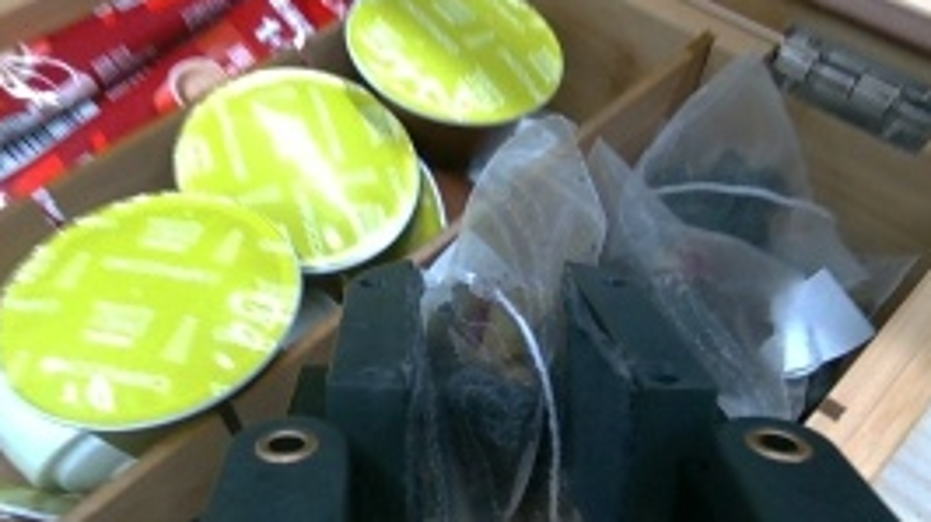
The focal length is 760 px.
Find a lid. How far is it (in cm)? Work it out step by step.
Position in the image: (145, 317)
Endpoints: (9, 381), (288, 242)
Apparent size = √((288 - 9)² + (381 - 242)²) = 312 px
Physical size ≈ 5.1 cm
Distance = focal length × physical size / apparent size = 760 × 5.1 / 312 = 12.4 cm
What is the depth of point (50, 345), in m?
0.126
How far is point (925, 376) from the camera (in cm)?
12.3
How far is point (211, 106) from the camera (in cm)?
17.0
